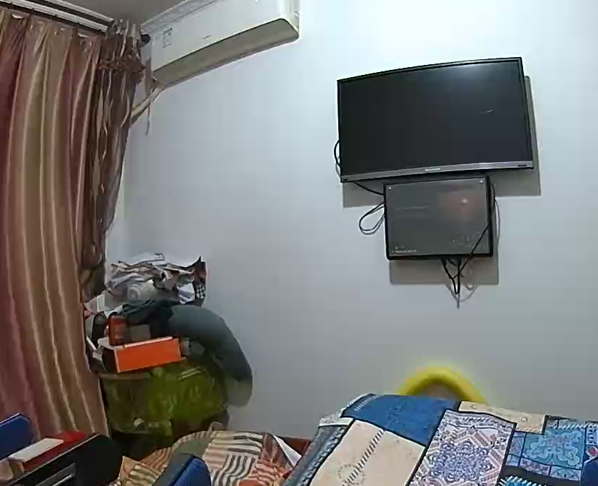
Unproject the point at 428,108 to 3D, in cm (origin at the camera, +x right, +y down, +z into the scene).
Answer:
(46.0, -52.2, 156.7)

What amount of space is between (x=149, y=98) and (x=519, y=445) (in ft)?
8.13

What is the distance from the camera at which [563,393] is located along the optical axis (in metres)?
1.35

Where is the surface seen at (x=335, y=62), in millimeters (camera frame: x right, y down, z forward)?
(127, -807, 1845)

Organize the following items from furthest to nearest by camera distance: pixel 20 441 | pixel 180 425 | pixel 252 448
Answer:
pixel 180 425 → pixel 252 448 → pixel 20 441

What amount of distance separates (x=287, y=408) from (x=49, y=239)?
1403mm

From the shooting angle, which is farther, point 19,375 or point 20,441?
point 19,375

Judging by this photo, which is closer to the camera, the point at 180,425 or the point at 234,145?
the point at 180,425

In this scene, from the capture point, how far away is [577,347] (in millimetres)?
1330

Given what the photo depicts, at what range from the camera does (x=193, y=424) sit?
176.4 cm

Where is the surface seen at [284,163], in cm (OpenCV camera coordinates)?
(-7.2, -35.1, 193.8)

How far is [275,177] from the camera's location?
1.96 m

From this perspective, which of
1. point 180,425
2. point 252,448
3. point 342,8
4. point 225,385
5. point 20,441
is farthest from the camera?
point 225,385

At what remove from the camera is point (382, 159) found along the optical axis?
64.88 inches

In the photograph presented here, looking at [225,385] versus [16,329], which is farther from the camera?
[225,385]

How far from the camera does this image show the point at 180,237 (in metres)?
2.21

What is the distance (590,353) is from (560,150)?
76.5 centimetres

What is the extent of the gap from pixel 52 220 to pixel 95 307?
0.49m

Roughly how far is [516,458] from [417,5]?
1.76 metres

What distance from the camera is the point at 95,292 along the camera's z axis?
7.191 feet

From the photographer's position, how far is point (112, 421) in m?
1.81

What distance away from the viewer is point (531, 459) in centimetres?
70.9

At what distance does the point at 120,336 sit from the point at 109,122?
4.019 feet
